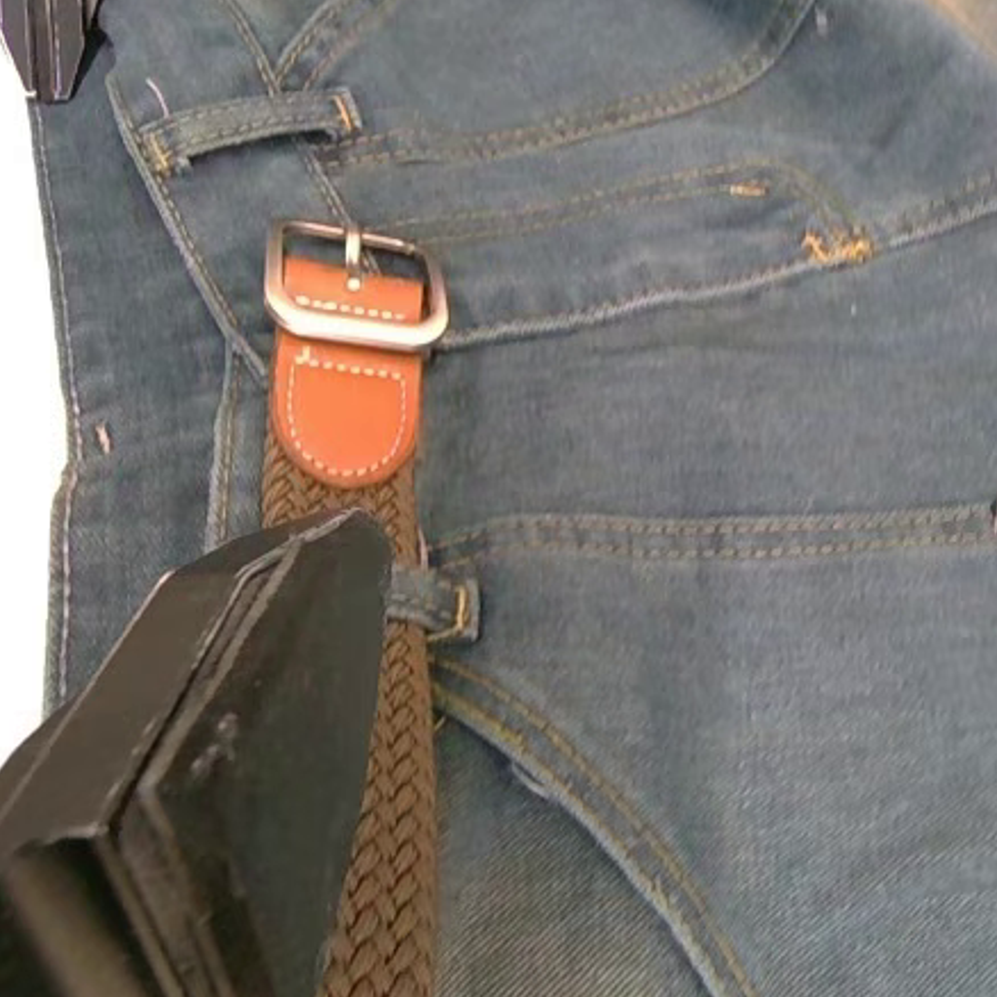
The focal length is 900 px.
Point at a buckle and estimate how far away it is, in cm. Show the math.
Position in the image: (317, 324)
Opposite edges: (265, 274), (444, 298)
Size in the image = √((444 - 265)² + (298 - 274)²) = 181 px
Physical size ≈ 3.8 cm
Depth = focal length · physical size / size in the image = 900 · 3.8 / 181 = 18.9 cm
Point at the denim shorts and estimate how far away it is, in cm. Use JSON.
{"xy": [831, 233], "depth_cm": 24.8}
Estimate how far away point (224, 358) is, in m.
0.202
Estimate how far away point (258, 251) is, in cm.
21.5
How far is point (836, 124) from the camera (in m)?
0.267
